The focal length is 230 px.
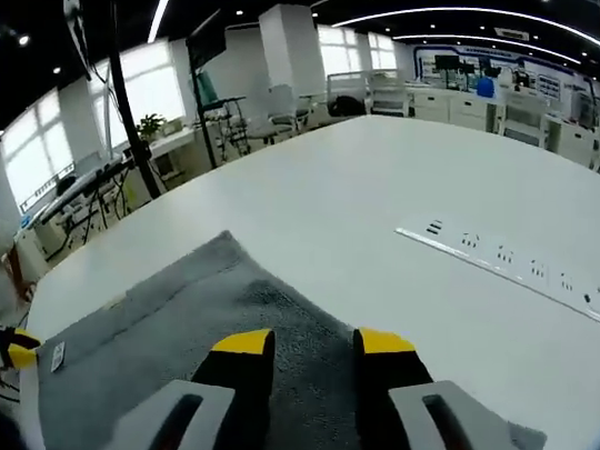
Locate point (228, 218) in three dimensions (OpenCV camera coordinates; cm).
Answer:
(-9.9, -0.9, 31.4)

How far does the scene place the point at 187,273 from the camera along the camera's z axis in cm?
23.0

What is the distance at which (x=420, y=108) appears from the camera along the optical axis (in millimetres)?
2044

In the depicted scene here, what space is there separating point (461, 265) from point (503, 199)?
0.545 feet

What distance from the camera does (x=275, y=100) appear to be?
300.2 cm

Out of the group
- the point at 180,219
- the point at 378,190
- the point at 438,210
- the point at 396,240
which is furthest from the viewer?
the point at 180,219

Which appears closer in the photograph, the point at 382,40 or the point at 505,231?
the point at 505,231

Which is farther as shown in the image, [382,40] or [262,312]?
[382,40]

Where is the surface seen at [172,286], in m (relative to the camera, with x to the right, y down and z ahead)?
(-0.134, 0.064, 0.216)

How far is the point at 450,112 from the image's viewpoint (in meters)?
1.791

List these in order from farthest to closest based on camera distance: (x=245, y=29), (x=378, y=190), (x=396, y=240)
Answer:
1. (x=245, y=29)
2. (x=378, y=190)
3. (x=396, y=240)

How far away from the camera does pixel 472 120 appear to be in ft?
5.371

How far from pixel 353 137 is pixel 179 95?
4.337m

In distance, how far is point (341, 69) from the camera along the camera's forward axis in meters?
4.515

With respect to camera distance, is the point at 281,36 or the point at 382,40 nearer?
the point at 281,36

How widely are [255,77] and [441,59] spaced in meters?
4.089

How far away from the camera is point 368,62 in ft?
15.962

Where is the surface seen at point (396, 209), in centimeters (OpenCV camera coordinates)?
(11.3, -1.9, 26.1)

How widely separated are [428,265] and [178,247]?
0.940ft

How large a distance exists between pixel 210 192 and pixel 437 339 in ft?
1.344

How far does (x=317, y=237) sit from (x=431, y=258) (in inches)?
4.61

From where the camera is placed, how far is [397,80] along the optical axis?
6.698 feet

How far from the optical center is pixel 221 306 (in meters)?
0.187
